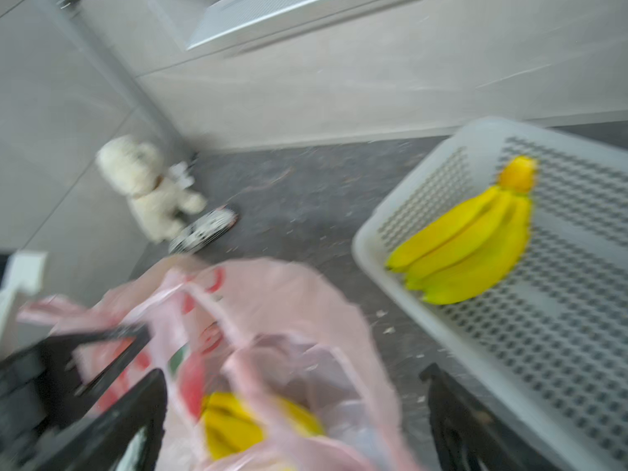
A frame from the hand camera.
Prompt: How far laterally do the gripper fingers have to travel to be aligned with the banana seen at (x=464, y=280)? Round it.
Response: I'd say 0.17 m to the right.

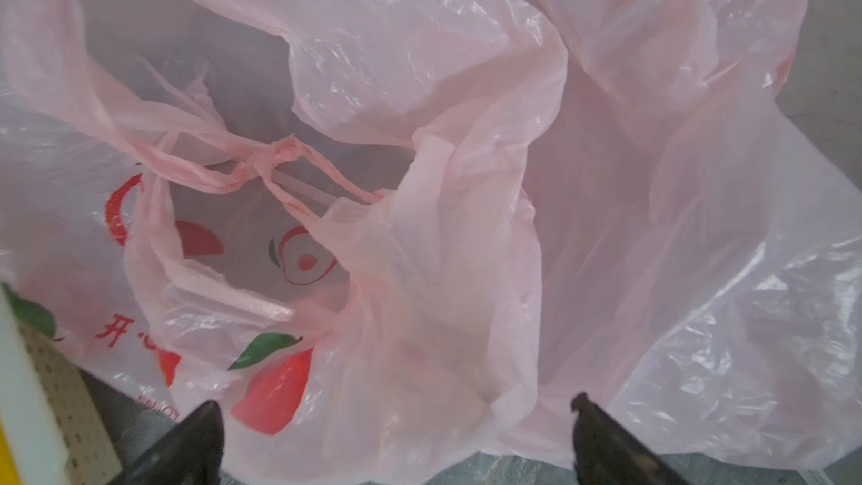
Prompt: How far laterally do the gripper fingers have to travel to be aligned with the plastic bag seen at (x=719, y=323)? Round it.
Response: I'd say 0.14 m to the right.

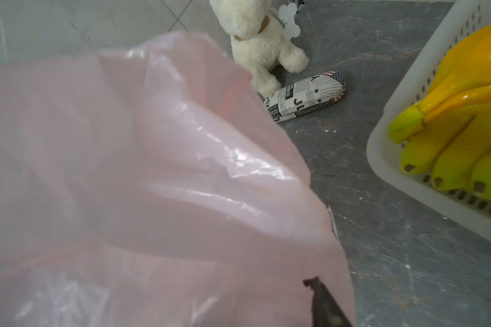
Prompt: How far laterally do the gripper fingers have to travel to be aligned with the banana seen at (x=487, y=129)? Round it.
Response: I'd say 0.21 m to the right.

